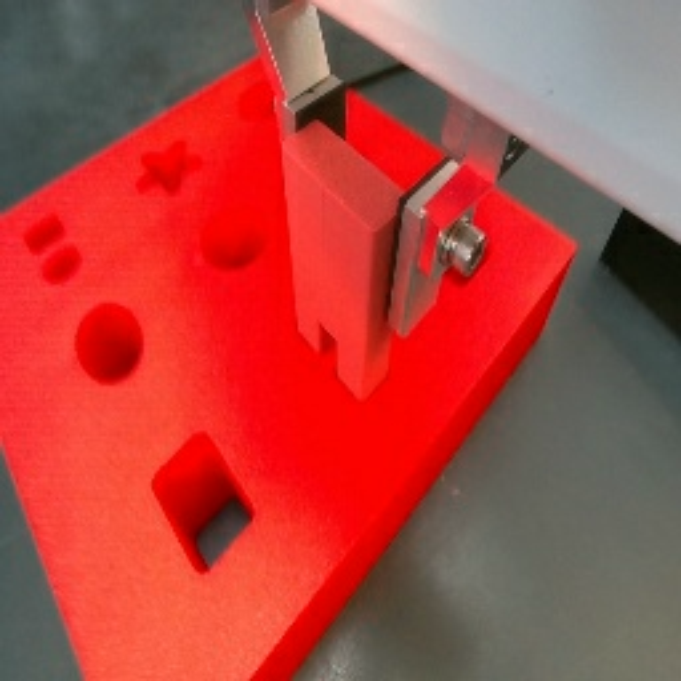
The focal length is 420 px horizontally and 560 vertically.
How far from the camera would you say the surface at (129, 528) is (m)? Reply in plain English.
The depth of the surface at (129, 528) is 0.145m.
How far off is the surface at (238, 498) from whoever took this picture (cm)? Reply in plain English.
The estimated depth of the surface at (238, 498) from the camera is 19.8cm.
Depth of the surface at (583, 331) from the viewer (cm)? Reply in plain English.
The surface at (583, 331) is at a depth of 23.5cm.
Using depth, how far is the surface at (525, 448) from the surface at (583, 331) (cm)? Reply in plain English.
From the surface at (525, 448) to the surface at (583, 331) it is 7.1cm.
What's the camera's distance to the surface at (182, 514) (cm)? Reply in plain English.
The depth of the surface at (182, 514) is 17.4cm.
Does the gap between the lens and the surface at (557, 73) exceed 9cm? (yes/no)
No
